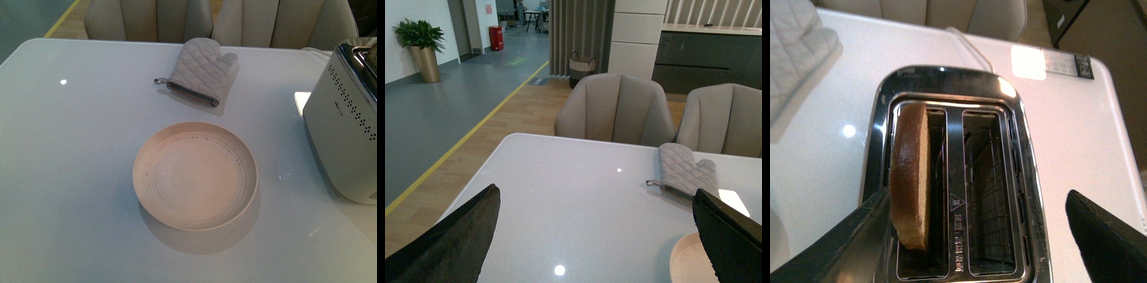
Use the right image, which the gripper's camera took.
<question>In the approach direction, what's the distance between the fingertips and the bread at (911, 171) (m)? Number only.</question>
<answer>0.047</answer>
<question>Along the tool's pointing axis, how far past the tip is the toaster at (1029, 194) (m)? Number only.</question>
<answer>0.095</answer>
<question>The toaster at (1029, 194) left of the gripper? Return a boolean.</question>
<answer>false</answer>
<question>How far to the side of the end effector does the bread at (911, 171) lie (m)? Number only. Use signs: + is left.</question>
<answer>0.038</answer>
